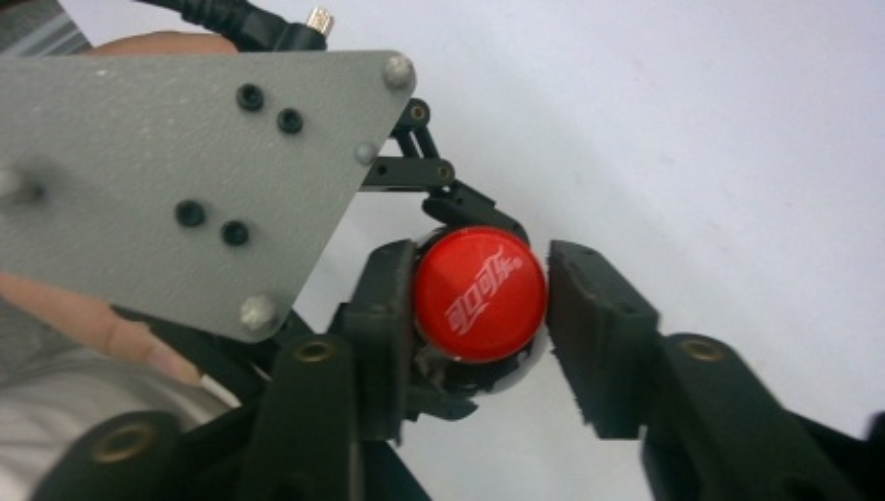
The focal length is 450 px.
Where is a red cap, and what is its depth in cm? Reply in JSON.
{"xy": [481, 287], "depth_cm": 9.7}
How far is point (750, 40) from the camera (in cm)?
33.7
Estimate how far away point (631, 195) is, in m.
0.322
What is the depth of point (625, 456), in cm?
29.5
